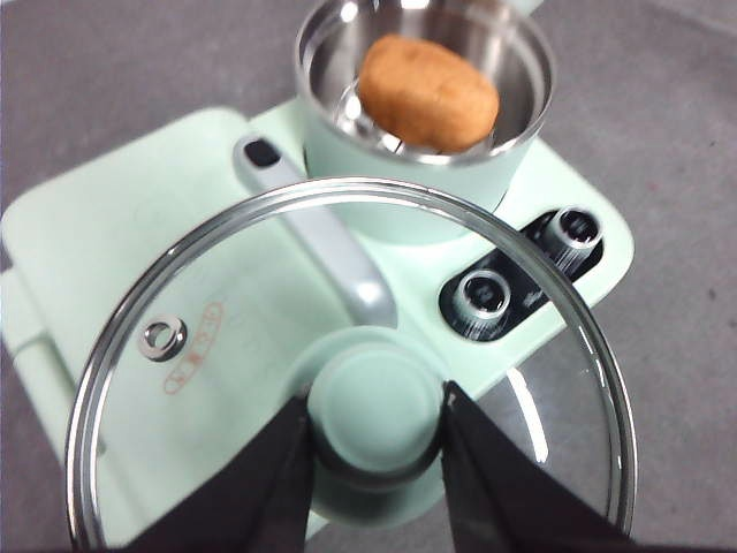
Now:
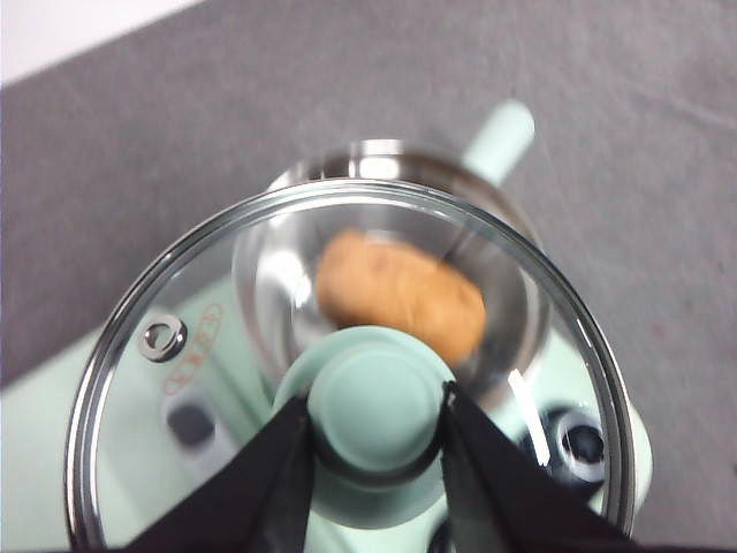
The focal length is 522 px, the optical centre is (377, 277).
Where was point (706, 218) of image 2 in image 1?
[703, 103]
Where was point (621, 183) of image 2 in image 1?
[628, 71]
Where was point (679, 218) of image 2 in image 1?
[679, 101]
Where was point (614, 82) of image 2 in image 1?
out of view
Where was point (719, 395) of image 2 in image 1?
[701, 237]
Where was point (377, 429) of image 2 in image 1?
moved
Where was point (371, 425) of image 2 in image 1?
moved
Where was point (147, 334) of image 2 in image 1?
moved
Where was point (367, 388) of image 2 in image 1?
moved
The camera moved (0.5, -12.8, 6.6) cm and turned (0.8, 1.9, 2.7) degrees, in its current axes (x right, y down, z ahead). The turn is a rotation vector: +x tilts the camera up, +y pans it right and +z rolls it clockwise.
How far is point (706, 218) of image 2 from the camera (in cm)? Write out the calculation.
In image 1: (703, 103)
Lens distortion: small
Without the rotation = (703, 103) rotated by (-0.8, -1.9, -2.7) degrees = (670, 100)
Shift in y = 100 - 218 = -118 px
Pixels from centre = 100 - 277 = -177 px
Depth = (focal length * move down - pixels from centre * move ahead) / shift = (522 * (-12.8) - (-177) * 6.6) / (-118) = (-6681.6 - (-1168.2)) / (-118) = -5513.4 / (-118) = 46.7 cm
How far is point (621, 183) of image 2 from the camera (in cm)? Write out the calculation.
In image 1: (628, 71)
Lens distortion: small
Without the rotation = (628, 71) rotated by (-0.8, -1.9, -2.7) degrees = (596, 71)
Shift in y = 71 - 183 = -112 px
Pixels from centre = 71 - 277 = -206 px
Depth = (focal length * move down - pixels from centre * move ahead) / shift = (522 * (-12.8) - (-206) * 6.6) / (-112) = (-6681.6 - (-1359.6)) / (-112) = -5322 / (-112) = 47.5 cm
